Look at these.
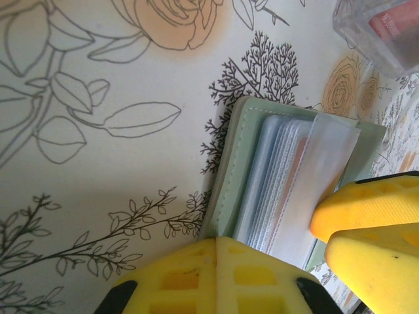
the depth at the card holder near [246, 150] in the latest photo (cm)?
8.5 cm
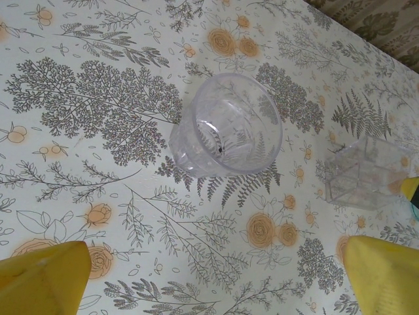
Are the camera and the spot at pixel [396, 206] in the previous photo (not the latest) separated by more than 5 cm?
yes
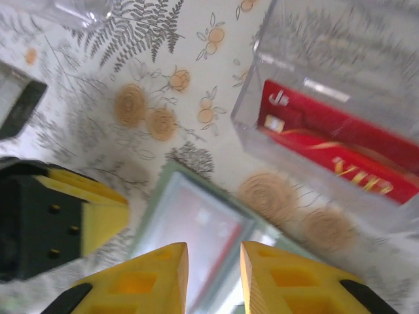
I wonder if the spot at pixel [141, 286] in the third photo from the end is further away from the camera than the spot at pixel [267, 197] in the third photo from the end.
no
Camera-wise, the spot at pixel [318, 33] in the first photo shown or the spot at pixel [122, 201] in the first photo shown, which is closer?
the spot at pixel [122, 201] in the first photo shown
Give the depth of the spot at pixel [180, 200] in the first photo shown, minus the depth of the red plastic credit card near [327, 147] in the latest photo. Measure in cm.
-5.1 cm
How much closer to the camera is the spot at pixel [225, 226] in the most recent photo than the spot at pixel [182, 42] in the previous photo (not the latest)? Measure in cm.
12.3 cm
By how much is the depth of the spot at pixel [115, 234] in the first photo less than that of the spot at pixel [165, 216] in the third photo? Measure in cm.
13.2 cm
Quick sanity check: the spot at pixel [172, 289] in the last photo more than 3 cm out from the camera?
yes
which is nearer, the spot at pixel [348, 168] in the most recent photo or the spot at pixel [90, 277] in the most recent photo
the spot at pixel [90, 277] in the most recent photo
